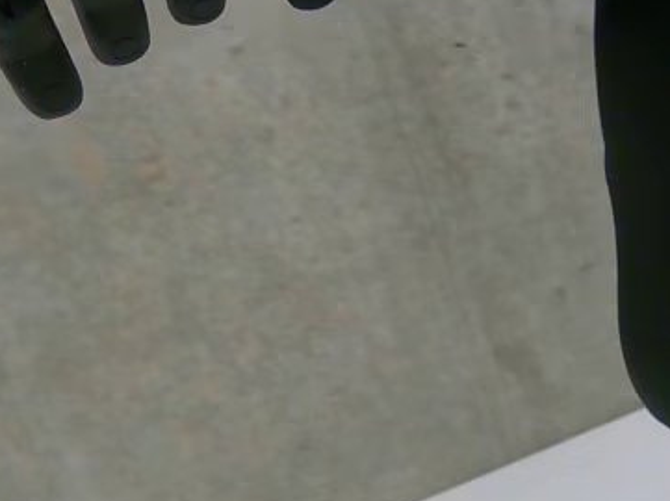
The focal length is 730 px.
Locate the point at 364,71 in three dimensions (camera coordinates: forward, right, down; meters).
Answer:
(0.722, 0.029, -0.175)

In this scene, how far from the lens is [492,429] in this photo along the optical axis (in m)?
0.759

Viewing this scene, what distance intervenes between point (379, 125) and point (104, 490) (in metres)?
0.450

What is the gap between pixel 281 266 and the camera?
71.9cm

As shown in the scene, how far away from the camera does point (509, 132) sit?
29.36 inches

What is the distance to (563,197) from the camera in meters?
0.758

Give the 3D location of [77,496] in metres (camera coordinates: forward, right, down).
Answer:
(0.703, -0.252, 0.241)

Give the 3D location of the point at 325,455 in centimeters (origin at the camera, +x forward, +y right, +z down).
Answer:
(73.5, -0.9, 21.0)

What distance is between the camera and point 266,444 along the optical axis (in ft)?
2.382

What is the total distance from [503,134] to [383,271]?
0.611 feet

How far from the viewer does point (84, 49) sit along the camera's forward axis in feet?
2.244

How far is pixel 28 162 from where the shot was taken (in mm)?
682

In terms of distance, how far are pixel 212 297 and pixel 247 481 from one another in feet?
0.623

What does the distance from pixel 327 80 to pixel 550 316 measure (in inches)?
13.16

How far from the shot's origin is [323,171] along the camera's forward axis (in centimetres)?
72.0

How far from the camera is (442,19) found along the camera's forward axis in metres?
0.730

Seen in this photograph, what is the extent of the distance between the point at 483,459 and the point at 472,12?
0.459 metres

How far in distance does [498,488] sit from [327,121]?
0.402 metres
